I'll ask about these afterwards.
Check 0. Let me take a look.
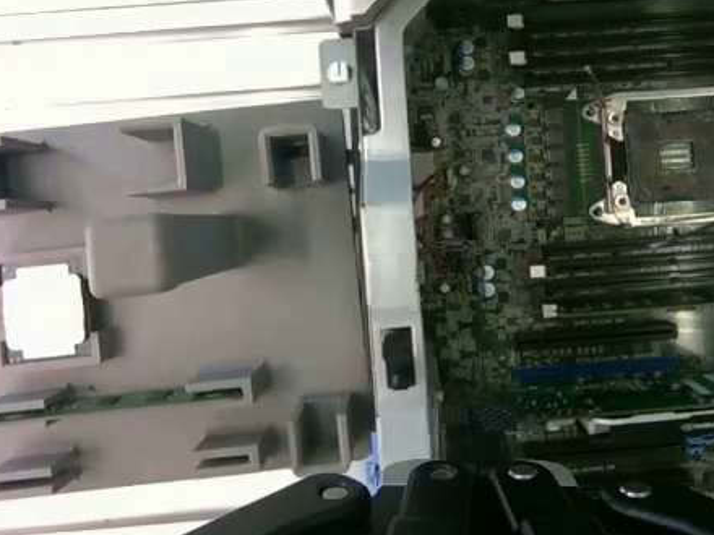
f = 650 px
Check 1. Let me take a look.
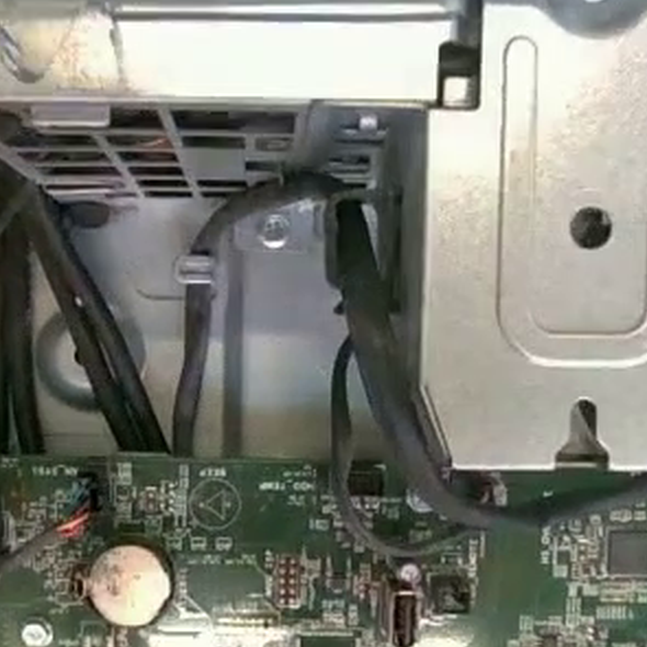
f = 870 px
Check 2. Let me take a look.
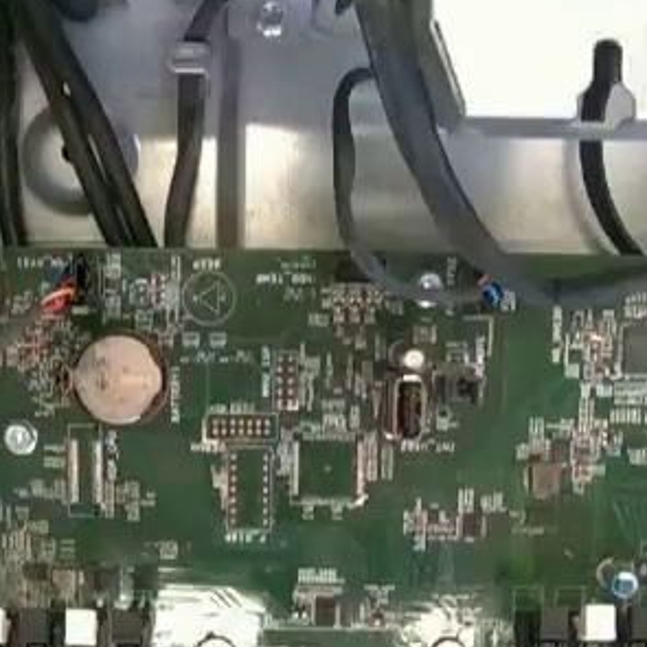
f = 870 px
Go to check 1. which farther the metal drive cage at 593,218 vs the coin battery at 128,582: The coin battery.
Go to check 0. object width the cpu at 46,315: 46 mm.
